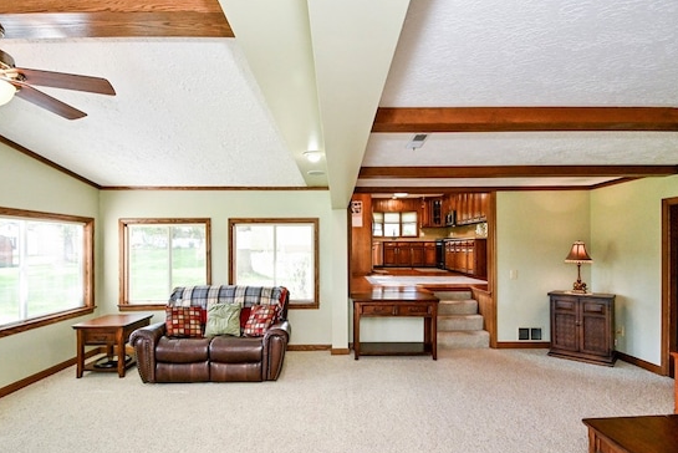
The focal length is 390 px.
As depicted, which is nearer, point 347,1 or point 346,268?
point 347,1

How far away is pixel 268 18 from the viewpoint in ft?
3.79

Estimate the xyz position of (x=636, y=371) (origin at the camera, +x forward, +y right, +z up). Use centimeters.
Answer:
(445, 352, -172)

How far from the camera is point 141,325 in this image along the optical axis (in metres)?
4.83

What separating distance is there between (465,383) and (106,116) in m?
4.43

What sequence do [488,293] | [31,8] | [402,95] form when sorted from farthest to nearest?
[488,293]
[402,95]
[31,8]

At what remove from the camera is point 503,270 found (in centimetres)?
554

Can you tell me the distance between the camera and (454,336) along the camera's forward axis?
5.55m

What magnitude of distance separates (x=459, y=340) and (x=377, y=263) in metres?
5.82

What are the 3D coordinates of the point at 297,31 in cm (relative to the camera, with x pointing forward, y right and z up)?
(124, -13, 61)

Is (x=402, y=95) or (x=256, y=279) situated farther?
(x=256, y=279)

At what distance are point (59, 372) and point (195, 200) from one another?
8.65 feet

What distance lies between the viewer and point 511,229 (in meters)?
5.58

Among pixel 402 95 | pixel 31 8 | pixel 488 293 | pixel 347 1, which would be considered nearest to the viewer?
pixel 347 1

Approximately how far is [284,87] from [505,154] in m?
2.90

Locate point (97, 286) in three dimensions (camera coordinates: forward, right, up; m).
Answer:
(5.45, -3.37, -0.85)

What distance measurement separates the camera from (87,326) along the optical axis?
440cm

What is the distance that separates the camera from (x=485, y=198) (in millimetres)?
6545

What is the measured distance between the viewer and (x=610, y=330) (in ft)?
15.3

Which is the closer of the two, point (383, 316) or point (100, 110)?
point (100, 110)

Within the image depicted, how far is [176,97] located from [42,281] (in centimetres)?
315

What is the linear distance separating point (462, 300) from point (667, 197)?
301 centimetres

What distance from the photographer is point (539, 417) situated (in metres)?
3.25
